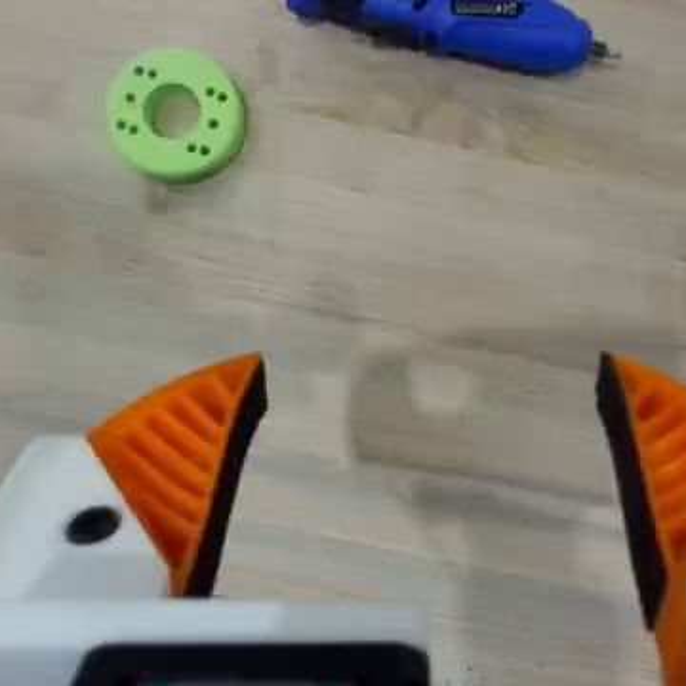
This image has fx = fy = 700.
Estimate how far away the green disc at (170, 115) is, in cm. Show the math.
Physical span ≈ 9.0 cm
Edges: (107, 115), (244, 115)
Apparent span = 244 - 107 = 137 px
Depth = focal length · physical span / apparent span = 700 · 9.0 / 137 = 46.0 cm
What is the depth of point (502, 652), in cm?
48.1
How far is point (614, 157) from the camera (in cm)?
49.7
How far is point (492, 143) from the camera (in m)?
0.493
